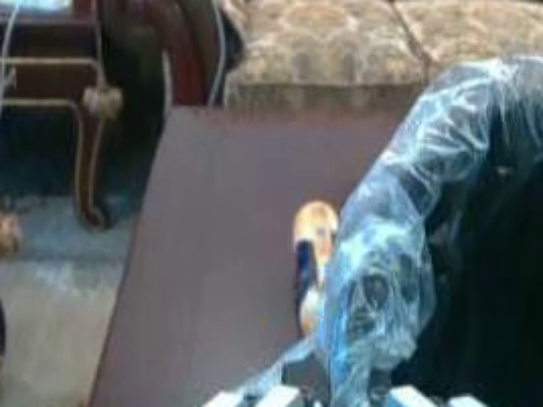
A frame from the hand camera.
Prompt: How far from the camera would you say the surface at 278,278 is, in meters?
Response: 0.895

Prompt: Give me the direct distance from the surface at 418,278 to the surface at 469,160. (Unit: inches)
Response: 1.8

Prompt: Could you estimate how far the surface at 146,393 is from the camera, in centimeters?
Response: 73.7

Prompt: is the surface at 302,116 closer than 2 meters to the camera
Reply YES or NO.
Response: YES

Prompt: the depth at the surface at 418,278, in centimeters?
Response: 18.5

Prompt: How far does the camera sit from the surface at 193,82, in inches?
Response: 68.2

